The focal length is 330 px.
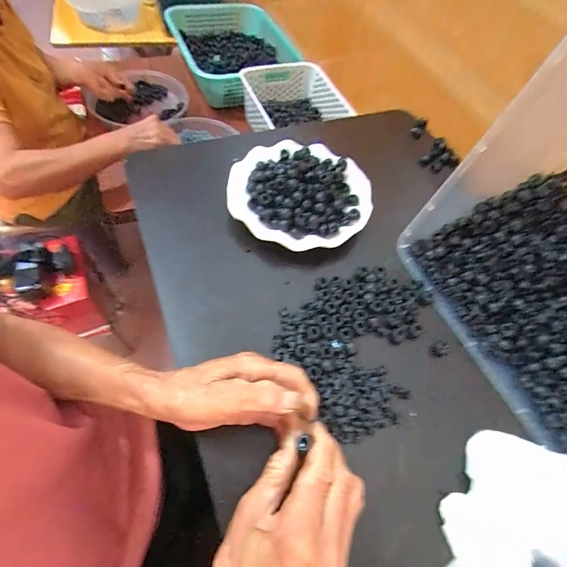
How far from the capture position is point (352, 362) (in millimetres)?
331

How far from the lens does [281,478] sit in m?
0.23

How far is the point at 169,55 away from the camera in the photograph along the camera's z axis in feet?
3.89

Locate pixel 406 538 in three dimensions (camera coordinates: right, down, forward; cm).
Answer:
(10.3, 21.5, 27.5)

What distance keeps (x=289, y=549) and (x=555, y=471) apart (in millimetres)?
257

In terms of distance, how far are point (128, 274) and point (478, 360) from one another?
1134 mm

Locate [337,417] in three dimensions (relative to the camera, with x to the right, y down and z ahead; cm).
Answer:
(5.0, 12.4, 30.3)

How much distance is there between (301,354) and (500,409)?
0.681ft

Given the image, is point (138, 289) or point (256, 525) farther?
point (138, 289)

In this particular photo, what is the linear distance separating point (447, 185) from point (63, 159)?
0.66 m

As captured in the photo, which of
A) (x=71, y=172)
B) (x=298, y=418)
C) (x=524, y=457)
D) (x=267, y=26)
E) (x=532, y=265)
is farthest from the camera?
(x=267, y=26)

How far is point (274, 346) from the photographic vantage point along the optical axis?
335mm

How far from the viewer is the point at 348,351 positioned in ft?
1.10

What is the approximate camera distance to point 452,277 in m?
0.38

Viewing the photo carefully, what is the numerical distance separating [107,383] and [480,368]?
14.62 inches

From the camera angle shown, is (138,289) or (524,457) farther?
(138,289)

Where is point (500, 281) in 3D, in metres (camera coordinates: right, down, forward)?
(0.242, -0.002, 0.366)

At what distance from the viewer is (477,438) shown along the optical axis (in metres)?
0.31

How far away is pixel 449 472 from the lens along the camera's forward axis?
0.29 m

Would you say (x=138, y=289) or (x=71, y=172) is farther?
(x=138, y=289)

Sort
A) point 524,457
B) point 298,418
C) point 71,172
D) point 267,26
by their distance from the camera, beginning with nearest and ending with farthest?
1. point 298,418
2. point 524,457
3. point 71,172
4. point 267,26

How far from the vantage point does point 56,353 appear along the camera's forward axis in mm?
311

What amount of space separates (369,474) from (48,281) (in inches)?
31.47
